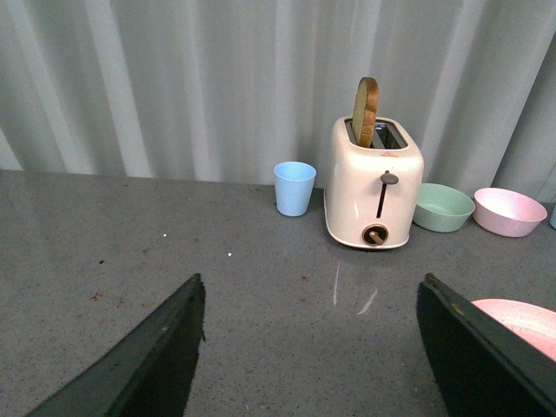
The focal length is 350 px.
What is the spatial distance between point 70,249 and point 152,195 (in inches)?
8.15

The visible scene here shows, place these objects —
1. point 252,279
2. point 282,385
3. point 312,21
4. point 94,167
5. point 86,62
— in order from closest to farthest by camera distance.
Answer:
point 282,385, point 252,279, point 312,21, point 86,62, point 94,167

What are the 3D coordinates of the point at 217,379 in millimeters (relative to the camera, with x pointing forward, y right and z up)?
(374, -65, -180)

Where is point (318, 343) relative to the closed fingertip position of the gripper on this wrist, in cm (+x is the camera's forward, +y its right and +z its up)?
(31.7, 4.0, -13.6)

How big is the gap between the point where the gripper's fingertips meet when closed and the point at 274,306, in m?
0.381

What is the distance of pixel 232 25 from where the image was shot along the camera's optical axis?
2.060 ft

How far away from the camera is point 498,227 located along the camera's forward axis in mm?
636

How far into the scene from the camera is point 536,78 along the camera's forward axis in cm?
64.8

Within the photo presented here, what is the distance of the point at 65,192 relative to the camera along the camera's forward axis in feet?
2.393

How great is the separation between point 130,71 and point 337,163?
433mm

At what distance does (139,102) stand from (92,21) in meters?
0.152

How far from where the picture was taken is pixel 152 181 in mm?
785

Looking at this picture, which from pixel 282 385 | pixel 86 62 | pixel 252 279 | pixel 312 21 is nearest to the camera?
pixel 282 385

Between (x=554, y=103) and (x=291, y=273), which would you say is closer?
(x=291, y=273)

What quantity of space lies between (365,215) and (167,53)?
47.9cm

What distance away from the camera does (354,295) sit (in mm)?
490

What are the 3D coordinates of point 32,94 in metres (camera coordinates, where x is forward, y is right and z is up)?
(0.715, -0.510, 0.249)

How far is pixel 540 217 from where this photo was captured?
25.03 inches

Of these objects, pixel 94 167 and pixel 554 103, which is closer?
pixel 554 103

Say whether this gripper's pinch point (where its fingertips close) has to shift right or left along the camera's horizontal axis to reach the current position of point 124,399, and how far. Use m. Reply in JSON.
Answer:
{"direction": "left", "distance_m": 0.034}

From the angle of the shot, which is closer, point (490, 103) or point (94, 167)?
point (490, 103)

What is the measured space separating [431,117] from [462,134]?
93 mm

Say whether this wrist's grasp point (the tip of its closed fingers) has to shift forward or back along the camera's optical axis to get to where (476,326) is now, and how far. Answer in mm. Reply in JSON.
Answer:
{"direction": "back", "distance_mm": 26}

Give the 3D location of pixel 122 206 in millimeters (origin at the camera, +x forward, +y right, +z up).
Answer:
(685, -308, 14)

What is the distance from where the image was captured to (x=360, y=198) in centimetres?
52.2

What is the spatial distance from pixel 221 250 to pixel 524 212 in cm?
60.4

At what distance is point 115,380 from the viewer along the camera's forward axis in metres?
0.060
